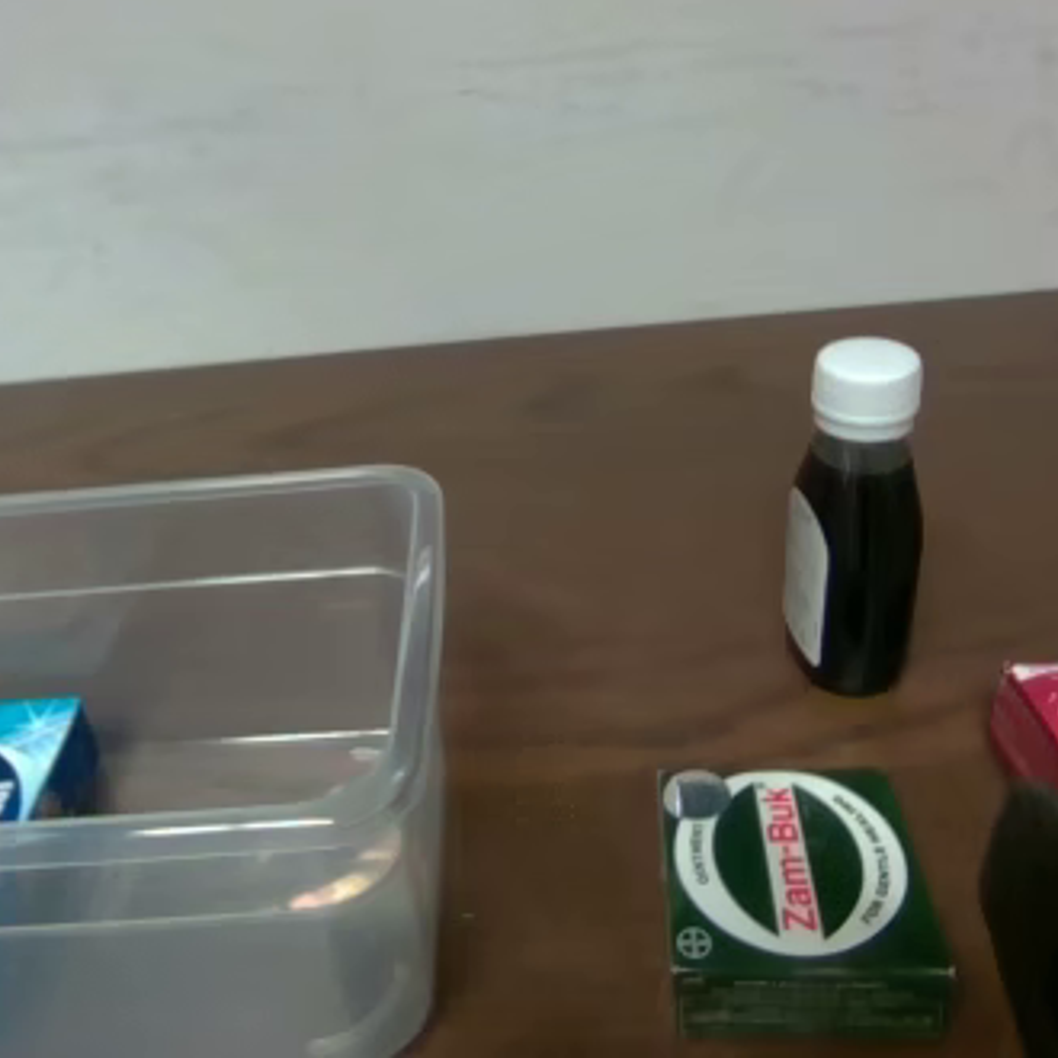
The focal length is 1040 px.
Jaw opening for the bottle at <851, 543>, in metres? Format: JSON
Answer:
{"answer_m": 0.037}
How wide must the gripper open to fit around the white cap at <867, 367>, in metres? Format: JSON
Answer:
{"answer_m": 0.028}
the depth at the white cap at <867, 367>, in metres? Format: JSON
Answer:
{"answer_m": 0.289}
